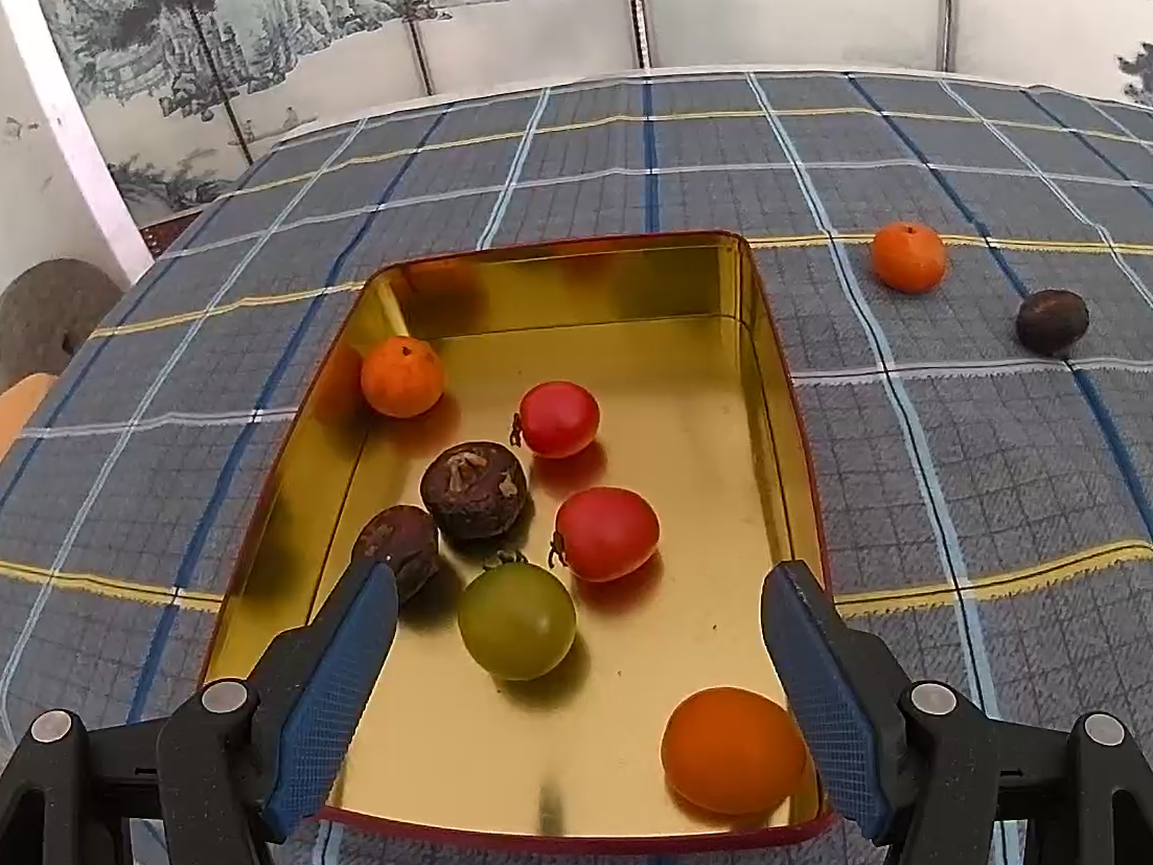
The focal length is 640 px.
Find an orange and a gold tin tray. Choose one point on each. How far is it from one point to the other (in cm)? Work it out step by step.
Orange: at (401, 376), depth: about 26.4 cm
Gold tin tray: at (663, 324), depth: about 30.2 cm
Offset in the image plane: about 11.7 cm
Depth offset = 30.2 - 26.4 = 3.8 cm
Straight-line distance = sqrt(offset in the image plane^2 + depth offset^2) = sqrt(11.7^2 + 3.8^2) = 12.3 cm
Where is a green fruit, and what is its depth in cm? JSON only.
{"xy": [517, 621], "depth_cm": 17.5}
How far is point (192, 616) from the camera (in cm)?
22.2
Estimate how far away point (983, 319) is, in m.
0.27
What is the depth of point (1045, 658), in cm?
15.7
